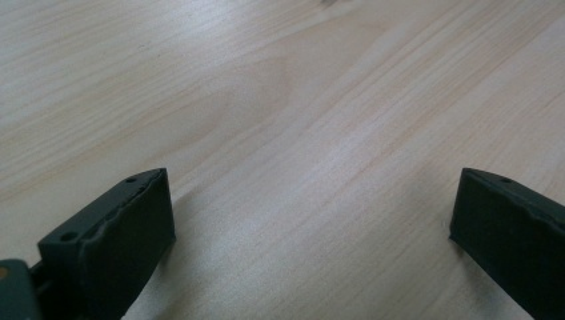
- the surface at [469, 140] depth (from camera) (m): 0.113
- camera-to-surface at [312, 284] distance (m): 0.089
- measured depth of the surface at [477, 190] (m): 0.072
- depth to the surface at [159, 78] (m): 0.127
